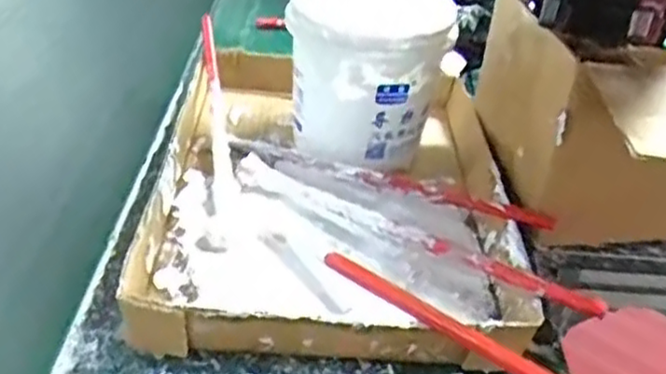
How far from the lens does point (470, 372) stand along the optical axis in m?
0.408

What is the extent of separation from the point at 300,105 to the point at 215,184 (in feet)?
0.322

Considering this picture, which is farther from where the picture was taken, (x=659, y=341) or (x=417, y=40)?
(x=659, y=341)

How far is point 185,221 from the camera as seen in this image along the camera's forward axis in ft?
1.624

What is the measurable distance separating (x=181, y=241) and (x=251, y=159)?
89 mm

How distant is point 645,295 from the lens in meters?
0.541

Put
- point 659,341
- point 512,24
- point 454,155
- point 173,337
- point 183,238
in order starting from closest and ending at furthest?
point 173,337, point 183,238, point 512,24, point 454,155, point 659,341

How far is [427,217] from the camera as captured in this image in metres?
0.527

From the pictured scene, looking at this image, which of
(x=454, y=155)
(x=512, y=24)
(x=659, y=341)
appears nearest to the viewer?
(x=512, y=24)

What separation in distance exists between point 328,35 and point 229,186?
0.129 meters

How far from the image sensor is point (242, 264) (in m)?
0.467

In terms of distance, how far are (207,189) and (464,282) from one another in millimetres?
194

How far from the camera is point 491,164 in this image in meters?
0.550

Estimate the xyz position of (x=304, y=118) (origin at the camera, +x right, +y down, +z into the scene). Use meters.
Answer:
(-0.023, -0.054, 0.571)

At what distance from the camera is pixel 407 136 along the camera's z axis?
0.570 m

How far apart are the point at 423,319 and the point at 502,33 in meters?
0.275

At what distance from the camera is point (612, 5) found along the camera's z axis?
0.409m

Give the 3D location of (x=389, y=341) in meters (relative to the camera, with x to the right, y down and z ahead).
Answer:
(0.031, 0.085, 0.398)

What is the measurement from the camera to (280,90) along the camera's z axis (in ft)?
2.117

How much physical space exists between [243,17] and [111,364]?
51.3cm

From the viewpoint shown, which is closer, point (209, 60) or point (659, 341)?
point (209, 60)

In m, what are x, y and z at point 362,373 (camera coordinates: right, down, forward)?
(0.017, 0.105, 0.406)

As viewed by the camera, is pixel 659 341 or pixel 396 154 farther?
pixel 659 341
